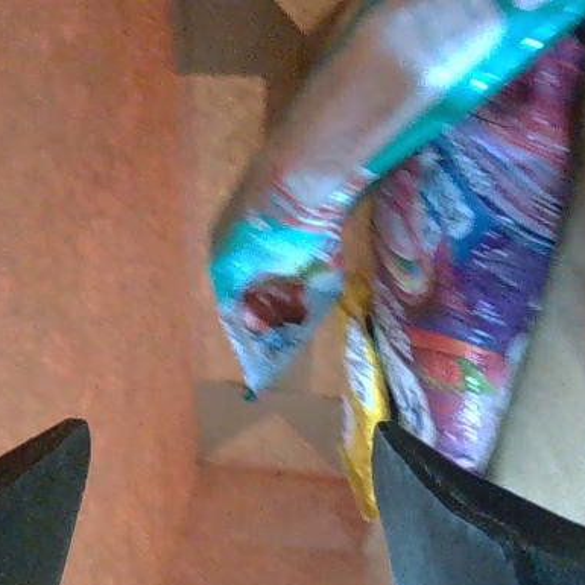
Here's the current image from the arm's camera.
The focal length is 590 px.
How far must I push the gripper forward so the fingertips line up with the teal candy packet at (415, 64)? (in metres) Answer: The approach depth from the fingertips to the teal candy packet at (415, 64) is about 0.097 metres.
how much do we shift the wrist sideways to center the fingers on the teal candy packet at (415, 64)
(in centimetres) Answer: Measured sideways from the fingers, the position of the teal candy packet at (415, 64) is 5.4 centimetres right.
